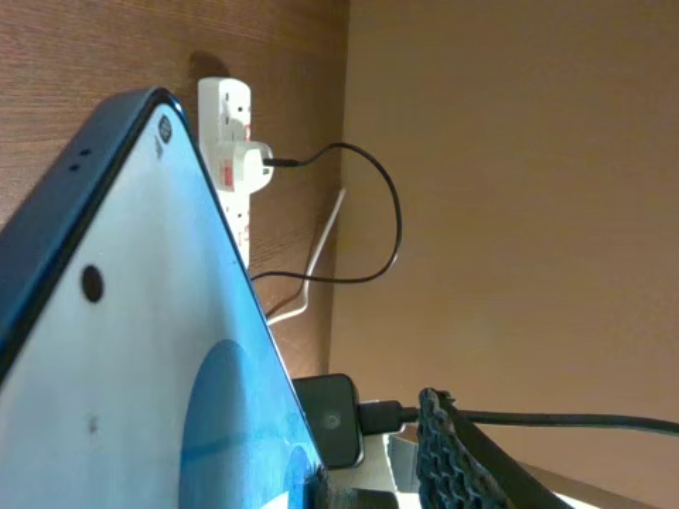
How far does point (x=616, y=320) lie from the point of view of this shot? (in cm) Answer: 71.7 centimeters
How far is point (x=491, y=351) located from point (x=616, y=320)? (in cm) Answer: 19.9 centimeters
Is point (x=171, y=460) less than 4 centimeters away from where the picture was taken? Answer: No
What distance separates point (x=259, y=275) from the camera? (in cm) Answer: 60.3 centimeters
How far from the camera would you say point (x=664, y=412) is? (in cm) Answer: 72.5 centimeters
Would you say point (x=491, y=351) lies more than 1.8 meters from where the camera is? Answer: No
